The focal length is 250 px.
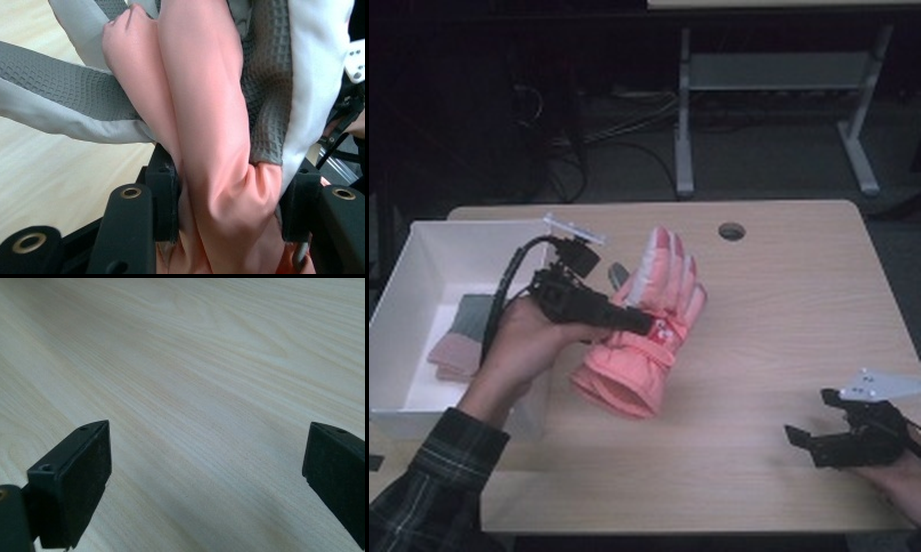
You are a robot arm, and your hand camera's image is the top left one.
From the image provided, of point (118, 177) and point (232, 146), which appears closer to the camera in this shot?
point (232, 146)

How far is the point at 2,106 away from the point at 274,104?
0.088 metres

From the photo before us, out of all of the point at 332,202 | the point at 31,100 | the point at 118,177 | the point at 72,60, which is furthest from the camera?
the point at 72,60

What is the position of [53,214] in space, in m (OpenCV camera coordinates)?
(-0.115, 0.070, 0.228)

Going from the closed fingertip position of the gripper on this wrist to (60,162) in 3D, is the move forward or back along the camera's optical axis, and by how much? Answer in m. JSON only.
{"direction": "forward", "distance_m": 0.135}

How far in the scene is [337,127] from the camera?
0.967ft

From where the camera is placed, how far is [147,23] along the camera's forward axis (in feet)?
0.257

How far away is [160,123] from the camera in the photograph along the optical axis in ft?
0.260

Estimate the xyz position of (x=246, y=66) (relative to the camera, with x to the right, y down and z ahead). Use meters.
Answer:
(0.021, -0.022, 0.078)

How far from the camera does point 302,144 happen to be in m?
0.071

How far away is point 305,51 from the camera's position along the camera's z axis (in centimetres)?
6.4

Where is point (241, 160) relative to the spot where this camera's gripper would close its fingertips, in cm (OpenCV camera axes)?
(0.0, -0.1, -4.1)

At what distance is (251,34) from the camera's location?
0.248ft

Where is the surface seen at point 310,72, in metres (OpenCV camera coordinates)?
(0.035, -0.018, 0.065)

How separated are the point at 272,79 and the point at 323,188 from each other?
3.6cm

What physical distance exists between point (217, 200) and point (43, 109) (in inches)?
2.60

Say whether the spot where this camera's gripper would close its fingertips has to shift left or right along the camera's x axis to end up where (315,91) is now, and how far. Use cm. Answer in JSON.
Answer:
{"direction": "right", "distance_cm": 1.9}

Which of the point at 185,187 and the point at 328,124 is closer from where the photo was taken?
the point at 185,187

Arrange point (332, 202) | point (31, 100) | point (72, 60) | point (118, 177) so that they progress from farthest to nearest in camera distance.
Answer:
point (72, 60), point (118, 177), point (31, 100), point (332, 202)

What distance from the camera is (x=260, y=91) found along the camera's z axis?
7.8 cm

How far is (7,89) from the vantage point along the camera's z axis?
8.4 cm

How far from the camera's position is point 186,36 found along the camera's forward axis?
0.226ft

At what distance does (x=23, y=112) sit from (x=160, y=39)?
5.3 centimetres

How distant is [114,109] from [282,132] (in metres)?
0.059

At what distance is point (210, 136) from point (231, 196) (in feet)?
0.061

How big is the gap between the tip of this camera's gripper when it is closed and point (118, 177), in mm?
177
